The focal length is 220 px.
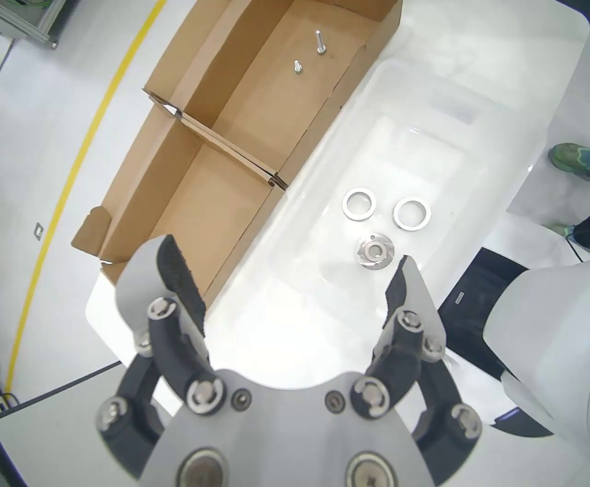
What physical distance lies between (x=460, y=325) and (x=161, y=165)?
34.74 inches

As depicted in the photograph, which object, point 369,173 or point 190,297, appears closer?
point 190,297

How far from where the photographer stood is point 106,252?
41.9cm

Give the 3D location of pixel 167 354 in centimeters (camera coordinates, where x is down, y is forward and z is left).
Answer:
(3.5, 6.9, 3.9)

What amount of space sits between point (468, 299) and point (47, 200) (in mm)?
2839

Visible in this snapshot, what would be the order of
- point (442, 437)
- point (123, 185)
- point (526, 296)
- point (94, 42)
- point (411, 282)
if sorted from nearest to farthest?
point (442, 437)
point (411, 282)
point (526, 296)
point (123, 185)
point (94, 42)

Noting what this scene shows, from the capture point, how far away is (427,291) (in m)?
0.095

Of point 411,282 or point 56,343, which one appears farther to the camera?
point 56,343

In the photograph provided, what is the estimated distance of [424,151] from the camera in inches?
12.59

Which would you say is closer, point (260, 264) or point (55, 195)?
point (260, 264)

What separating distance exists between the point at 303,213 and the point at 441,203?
0.205 m

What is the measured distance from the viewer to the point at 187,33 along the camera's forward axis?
467 millimetres

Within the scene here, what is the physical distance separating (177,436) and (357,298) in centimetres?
32.1

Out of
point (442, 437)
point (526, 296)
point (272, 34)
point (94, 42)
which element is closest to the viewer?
point (442, 437)

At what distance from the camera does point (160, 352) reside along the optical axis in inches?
2.76

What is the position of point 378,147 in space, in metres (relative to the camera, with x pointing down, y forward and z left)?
(-0.154, 0.338, -0.141)

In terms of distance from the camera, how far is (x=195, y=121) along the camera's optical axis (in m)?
0.353

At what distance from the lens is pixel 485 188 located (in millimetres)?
295

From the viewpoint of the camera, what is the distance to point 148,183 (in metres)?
0.399

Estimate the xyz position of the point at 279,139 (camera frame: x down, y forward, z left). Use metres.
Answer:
(-0.187, 0.381, 0.014)

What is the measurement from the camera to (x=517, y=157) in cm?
28.3

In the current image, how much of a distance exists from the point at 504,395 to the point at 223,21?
1.195 m

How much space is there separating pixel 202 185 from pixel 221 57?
0.218m
